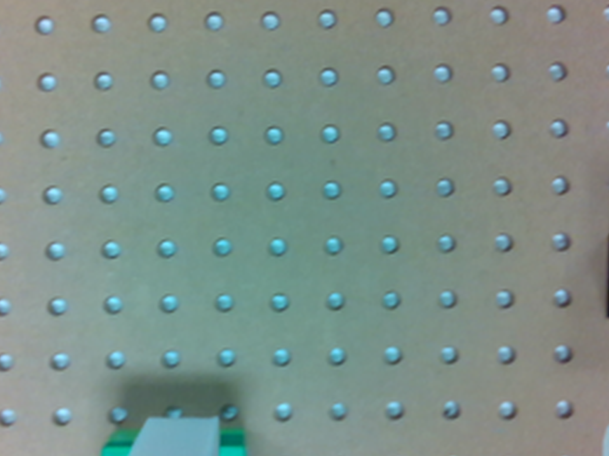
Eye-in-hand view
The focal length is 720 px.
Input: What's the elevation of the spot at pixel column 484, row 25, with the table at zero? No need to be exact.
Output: roughly 0 inches
